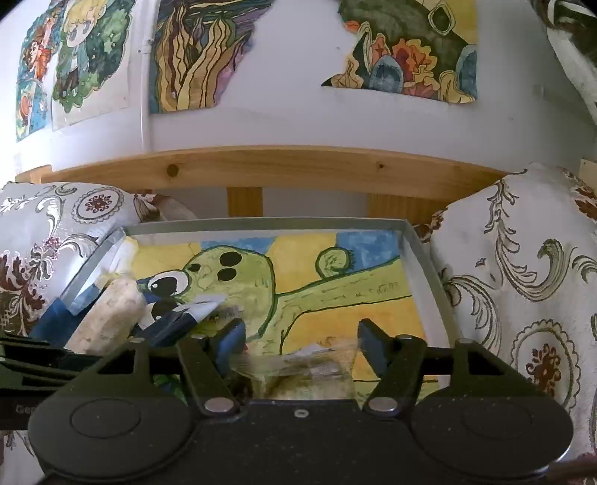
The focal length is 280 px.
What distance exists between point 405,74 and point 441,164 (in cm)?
14.8

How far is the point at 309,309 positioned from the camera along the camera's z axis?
234 mm

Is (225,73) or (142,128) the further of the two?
(142,128)

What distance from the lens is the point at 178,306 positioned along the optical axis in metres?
0.23

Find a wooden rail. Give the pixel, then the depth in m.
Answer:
[275, 167], 0.336 m

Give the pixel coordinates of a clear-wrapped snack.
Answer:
[310,373]

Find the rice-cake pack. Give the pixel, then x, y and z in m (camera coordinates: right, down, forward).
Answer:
(108, 316), at (-0.159, 0.049, 0.186)

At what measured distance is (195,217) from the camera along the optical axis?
389 millimetres

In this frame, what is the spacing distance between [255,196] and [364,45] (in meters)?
0.27

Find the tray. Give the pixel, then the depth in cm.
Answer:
(413, 254), 25.4 cm

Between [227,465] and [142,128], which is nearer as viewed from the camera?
[227,465]

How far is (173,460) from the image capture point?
0.04 metres

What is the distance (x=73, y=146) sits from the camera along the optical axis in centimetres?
40.4

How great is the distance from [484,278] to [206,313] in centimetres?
22.8

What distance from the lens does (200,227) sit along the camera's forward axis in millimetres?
306

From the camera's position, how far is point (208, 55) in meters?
0.33

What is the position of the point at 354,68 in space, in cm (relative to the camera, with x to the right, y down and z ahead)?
(7.4, -26.6, 32.3)

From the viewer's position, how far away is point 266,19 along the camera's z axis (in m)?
0.30

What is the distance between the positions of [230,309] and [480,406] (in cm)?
21.3

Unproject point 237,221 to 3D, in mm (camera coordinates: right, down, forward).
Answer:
(-72, -40, 302)

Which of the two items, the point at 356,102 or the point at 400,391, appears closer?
the point at 400,391
